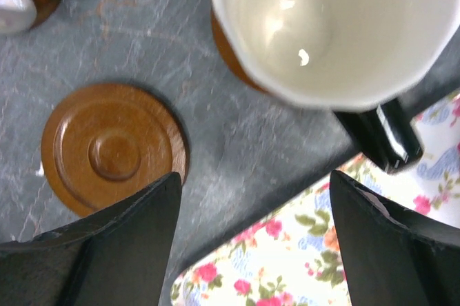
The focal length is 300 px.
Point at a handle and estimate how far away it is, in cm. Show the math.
Position in the image: (380, 130)
Edges: (359, 147), (408, 119)
Size in the image = √((408 − 359)² + (147 − 119)²) = 56 px
Real size ≈ 2.3 cm
Distance = focal length × real size ÷ size in the image = 300 × 2.3 ÷ 56 = 12.3 cm
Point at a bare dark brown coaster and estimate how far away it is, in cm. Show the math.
Position in the image: (114, 145)
Edges: (43, 166), (175, 119)
Size in the image = √((175 − 43)² + (166 − 119)²) = 140 px
Real size ≈ 10.7 cm
Distance = focal length × real size ÷ size in the image = 300 × 10.7 ÷ 140 = 22.9 cm
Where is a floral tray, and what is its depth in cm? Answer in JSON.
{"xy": [276, 267], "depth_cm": 23.8}
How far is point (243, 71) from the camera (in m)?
0.207
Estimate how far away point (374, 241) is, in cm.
9.2
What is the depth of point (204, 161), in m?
0.229
